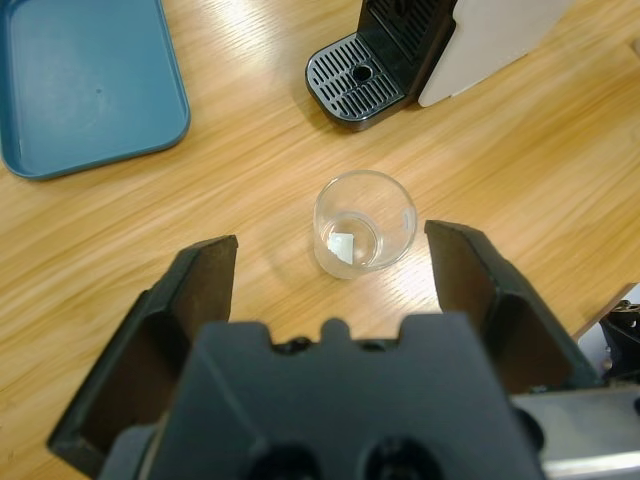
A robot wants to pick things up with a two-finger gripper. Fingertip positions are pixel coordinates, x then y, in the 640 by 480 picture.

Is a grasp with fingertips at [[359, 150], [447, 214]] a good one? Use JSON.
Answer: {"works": false, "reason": "misses"}

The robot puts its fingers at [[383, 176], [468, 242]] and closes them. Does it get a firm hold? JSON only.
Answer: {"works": false, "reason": "slips"}

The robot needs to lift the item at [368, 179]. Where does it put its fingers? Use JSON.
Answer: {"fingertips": [[317, 187], [412, 256]]}

